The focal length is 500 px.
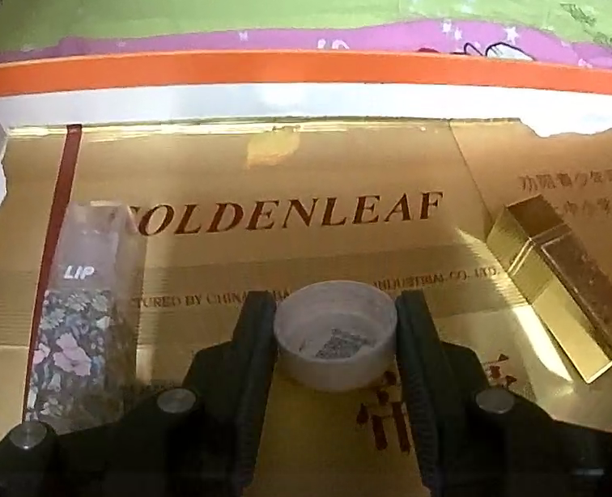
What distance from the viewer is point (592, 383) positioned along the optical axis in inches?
5.27

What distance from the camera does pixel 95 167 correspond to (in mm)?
160

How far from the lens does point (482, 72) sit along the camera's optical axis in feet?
0.565

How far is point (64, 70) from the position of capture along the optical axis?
14.8 centimetres

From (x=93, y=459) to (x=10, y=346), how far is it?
0.226 ft

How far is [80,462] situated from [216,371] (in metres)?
0.033

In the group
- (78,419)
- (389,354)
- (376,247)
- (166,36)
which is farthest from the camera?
(166,36)

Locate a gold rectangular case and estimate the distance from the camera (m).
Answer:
(563, 284), 0.130 m

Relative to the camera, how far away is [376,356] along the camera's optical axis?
0.385 ft

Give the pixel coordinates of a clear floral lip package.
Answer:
(77, 324)

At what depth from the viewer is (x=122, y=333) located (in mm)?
120

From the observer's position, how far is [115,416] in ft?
0.351

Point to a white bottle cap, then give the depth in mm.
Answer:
[336,345], 120 mm

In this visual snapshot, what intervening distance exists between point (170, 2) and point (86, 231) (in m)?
0.152

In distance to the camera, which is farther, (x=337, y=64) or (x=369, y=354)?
(x=337, y=64)

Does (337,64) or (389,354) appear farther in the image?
(337,64)

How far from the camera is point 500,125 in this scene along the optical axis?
0.193m

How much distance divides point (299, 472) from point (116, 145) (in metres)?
0.123

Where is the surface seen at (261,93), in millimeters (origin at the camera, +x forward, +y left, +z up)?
(168, 16, 54)

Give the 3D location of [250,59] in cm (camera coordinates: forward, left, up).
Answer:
(15.6, 1.9, 6.2)
